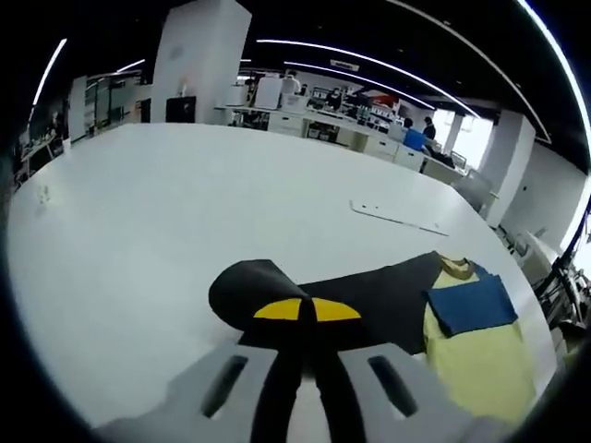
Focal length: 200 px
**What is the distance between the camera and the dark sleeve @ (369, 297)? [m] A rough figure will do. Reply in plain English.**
Estimated at 0.23 m.

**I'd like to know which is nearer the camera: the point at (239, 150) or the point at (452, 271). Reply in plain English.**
The point at (452, 271) is the nearer one.

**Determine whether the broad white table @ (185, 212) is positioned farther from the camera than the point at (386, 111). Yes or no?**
No

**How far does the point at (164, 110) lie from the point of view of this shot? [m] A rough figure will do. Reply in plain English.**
Looks like 1.89 m.

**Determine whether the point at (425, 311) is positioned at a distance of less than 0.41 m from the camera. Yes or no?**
Yes

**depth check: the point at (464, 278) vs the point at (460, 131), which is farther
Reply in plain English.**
That's the point at (460, 131).

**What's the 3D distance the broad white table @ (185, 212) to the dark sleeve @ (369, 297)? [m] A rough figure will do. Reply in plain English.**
Approximately 0.33 m.

